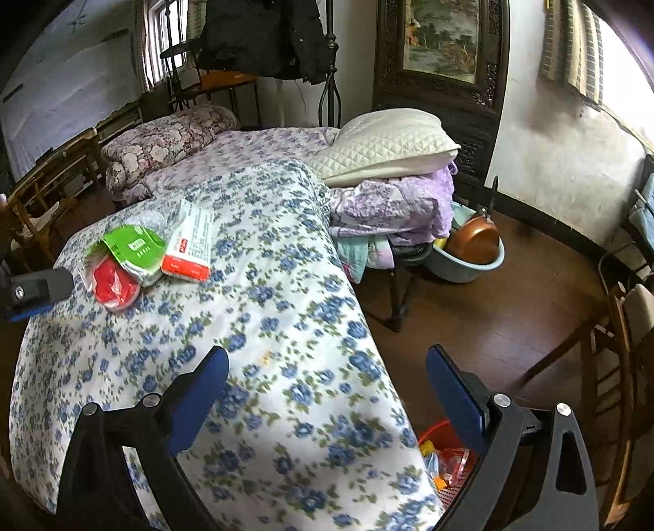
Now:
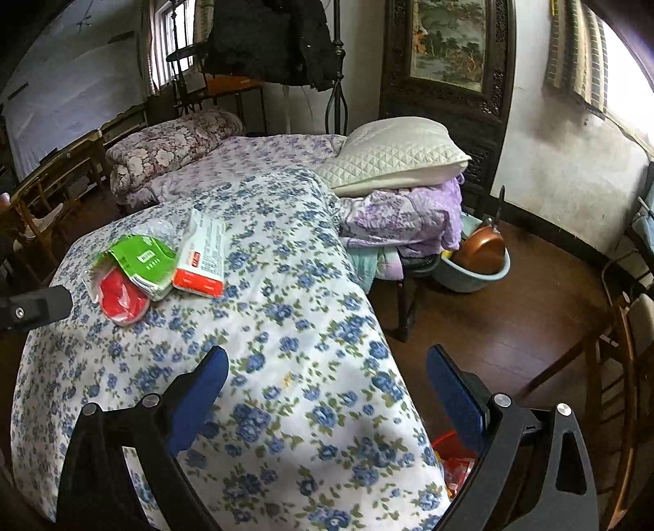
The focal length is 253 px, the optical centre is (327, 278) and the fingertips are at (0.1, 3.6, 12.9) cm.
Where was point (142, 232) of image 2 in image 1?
[134, 223]
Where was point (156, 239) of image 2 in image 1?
[147, 228]
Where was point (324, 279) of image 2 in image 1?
[306, 262]
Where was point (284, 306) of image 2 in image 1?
[266, 288]
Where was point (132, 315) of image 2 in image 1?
[123, 300]
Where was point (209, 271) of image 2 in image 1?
[195, 256]
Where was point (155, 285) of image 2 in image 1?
[144, 270]
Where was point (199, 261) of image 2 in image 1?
[186, 247]
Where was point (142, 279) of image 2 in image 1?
[132, 265]
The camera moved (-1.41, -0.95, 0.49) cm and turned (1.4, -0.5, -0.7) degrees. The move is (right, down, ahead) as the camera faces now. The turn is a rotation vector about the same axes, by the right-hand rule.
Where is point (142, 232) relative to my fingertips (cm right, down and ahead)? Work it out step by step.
In image 1: (134, 223)
Lens distortion: too large to triangulate
Depth by eye ≈ 24.1 cm
Right of the camera ≈ -22.4 cm
Down from the camera ≈ -5.6 cm
Offset = (right, down, depth) - fingertips = (-22.4, -5.6, 24.1) - (0.1, 3.6, 12.9) = (-22.5, -9.2, 11.2) cm
If I closed now, would that point be between the fingertips? no
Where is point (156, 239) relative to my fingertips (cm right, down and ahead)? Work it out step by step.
In image 1: (147, 228)
Lens distortion: too large to triangulate
Depth by eye ≈ 20.7 cm
Right of the camera ≈ -17.1 cm
Down from the camera ≈ -4.0 cm
Offset = (right, down, depth) - fingertips = (-17.1, -4.0, 20.7) - (0.1, 3.6, 12.9) = (-17.2, -7.6, 7.8) cm
If I closed now, would that point be between the fingertips? no
